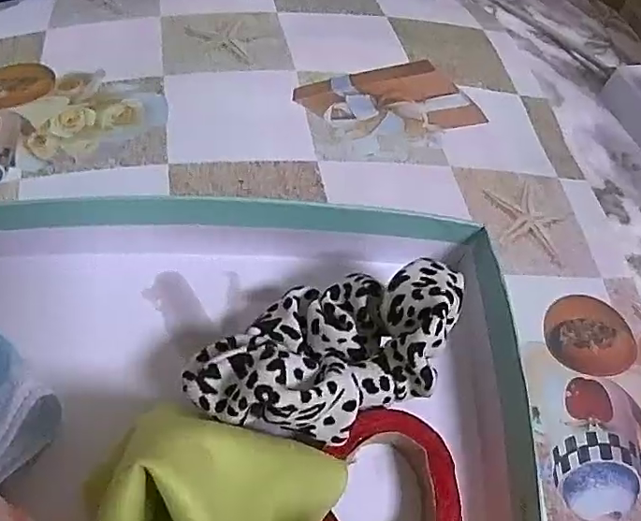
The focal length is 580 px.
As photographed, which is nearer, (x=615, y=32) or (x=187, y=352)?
(x=187, y=352)

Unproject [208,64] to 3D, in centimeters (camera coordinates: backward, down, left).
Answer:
(-29.0, -10.6, 5.3)

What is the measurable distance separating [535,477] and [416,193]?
0.14 m

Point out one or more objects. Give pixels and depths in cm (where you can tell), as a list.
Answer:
- lime green cloth [198, 514]
- red tape roll [433, 486]: 17.3 cm
- leopard scrunchie [319, 347]

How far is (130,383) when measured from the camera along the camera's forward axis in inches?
7.36

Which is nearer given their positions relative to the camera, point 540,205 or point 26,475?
point 26,475

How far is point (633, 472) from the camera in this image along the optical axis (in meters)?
0.21

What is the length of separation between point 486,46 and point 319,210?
21.6 cm

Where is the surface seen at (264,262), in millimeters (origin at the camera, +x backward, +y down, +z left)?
(-223, 1, 22)

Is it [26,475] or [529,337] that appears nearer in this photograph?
[26,475]

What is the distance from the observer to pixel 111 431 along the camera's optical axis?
17.6 cm

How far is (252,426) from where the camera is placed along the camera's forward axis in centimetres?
15.9

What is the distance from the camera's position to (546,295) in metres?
0.25

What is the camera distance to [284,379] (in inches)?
6.04

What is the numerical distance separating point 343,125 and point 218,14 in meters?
0.11

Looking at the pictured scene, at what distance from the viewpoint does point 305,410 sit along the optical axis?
0.15 m

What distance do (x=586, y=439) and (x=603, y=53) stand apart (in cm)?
32.1

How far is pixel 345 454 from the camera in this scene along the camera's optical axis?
0.17 m
